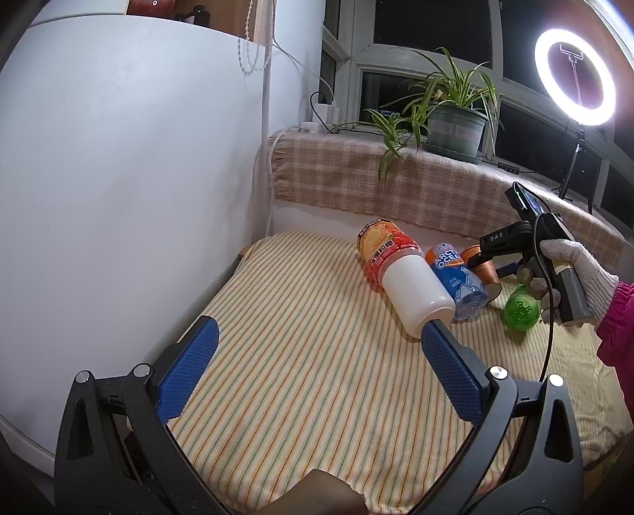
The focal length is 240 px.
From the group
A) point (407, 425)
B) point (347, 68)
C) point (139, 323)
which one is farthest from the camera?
point (347, 68)

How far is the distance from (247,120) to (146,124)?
0.735 ft

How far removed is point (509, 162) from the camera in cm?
88.0

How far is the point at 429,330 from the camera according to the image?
9.8cm

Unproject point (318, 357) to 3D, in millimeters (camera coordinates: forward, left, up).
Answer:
(259, -2, -121)

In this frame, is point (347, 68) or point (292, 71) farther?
point (347, 68)

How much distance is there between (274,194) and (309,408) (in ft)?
1.364

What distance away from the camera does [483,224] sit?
390mm

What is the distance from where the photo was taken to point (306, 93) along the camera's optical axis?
0.562m

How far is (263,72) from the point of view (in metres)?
0.378

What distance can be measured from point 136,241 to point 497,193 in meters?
0.573

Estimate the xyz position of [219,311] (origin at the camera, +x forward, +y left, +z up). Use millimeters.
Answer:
(314, 137, -83)

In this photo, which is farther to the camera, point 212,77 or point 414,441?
point 212,77

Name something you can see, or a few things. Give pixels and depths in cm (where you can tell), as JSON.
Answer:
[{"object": "potted plant", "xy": [455, 130], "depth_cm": 40.8}, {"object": "red bottle", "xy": [396, 265], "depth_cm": 32.4}, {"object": "white wall", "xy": [119, 178], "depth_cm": 19.3}, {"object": "ring light", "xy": [574, 79]}, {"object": "striped cloth", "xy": [309, 348], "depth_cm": 27.0}]

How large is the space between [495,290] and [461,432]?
0.785ft

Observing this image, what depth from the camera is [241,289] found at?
35.3 centimetres

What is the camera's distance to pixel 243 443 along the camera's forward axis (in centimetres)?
16.3

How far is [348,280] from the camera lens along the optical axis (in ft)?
1.272
